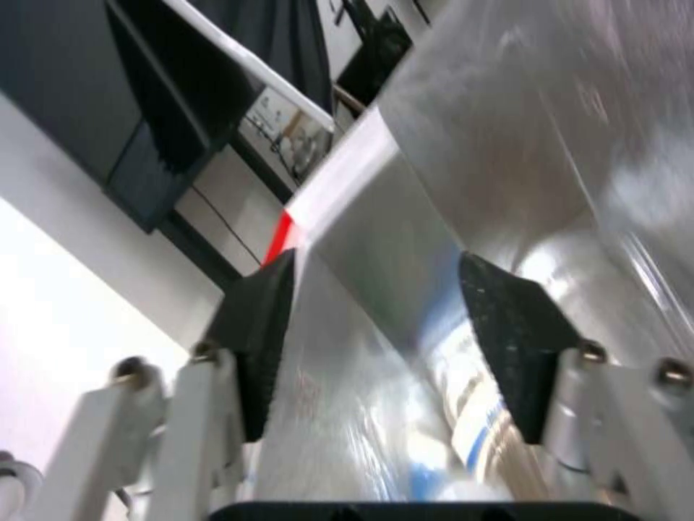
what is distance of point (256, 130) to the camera 1.388 m.
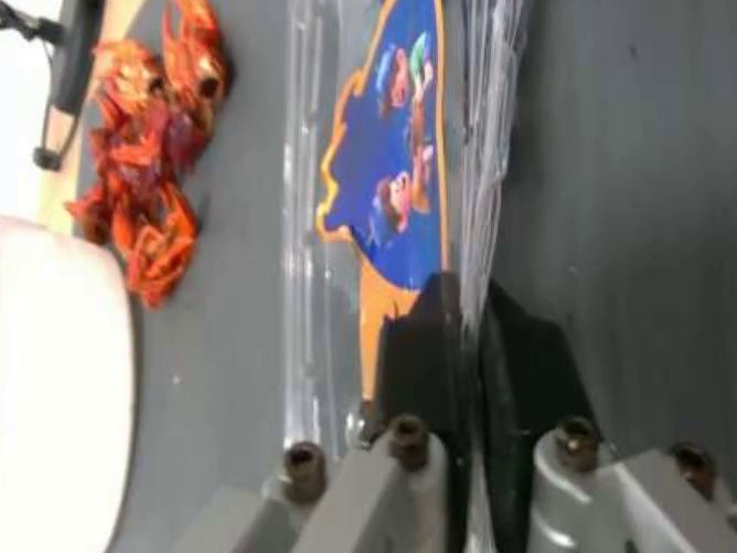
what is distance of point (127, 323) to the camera 0.392 m.
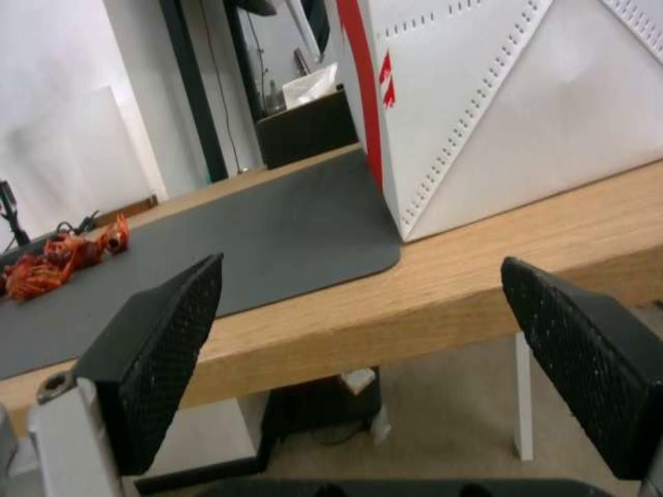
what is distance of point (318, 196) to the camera 0.402 m.
